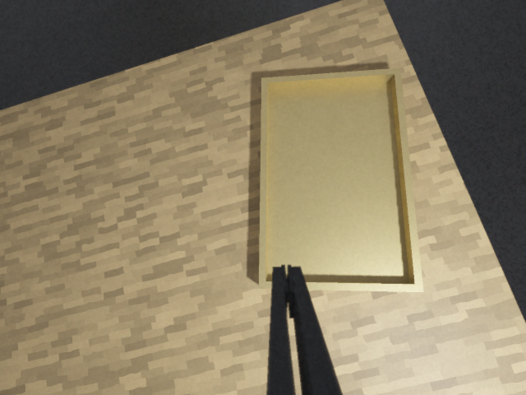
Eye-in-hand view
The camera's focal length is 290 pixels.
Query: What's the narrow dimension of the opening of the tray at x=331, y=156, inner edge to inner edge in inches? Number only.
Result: 7.1
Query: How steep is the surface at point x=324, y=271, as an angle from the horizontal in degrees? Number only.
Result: 0
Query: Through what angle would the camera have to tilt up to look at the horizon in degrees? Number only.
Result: 75
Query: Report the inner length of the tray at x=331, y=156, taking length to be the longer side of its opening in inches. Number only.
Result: 11.2
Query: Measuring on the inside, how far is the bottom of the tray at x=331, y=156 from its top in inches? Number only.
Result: 0.7
